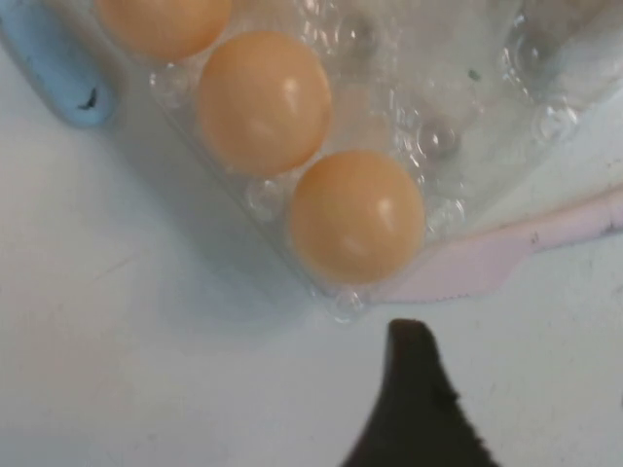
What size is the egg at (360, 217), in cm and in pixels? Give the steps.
Real span: about 4.0 cm
Edges: (289, 217), (424, 217)
Apparent span = 424 - 289 = 135 px
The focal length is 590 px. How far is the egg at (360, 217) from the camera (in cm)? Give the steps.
Depth = focal length * real span / apparent span = 590 * 4.0 / 135 = 17.5 cm
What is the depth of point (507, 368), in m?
0.220
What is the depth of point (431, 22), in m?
0.206
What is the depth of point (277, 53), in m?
0.161
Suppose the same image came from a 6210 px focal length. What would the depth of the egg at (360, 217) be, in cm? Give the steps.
Depth = focal length * real span / apparent span = 6210 * 4.0 / 135 = 184.0 cm
